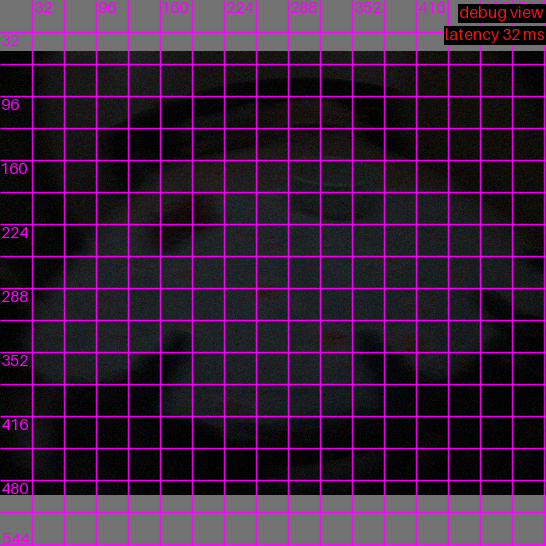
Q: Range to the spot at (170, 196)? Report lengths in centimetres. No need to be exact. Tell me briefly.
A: Roughly 67 cm.
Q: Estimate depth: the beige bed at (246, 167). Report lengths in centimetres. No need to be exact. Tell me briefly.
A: Depth: 77 cm.
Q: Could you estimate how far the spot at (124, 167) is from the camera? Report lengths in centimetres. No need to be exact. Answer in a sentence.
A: The spot at (124, 167) sits about 158 cm away.
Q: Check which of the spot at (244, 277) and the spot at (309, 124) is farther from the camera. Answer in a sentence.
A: The spot at (309, 124) is deeper.
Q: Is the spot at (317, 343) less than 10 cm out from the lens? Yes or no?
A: no
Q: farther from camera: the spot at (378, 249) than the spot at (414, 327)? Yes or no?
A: yes
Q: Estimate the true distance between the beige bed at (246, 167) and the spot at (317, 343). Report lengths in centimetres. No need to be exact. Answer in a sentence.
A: My estimate is 77 cm.
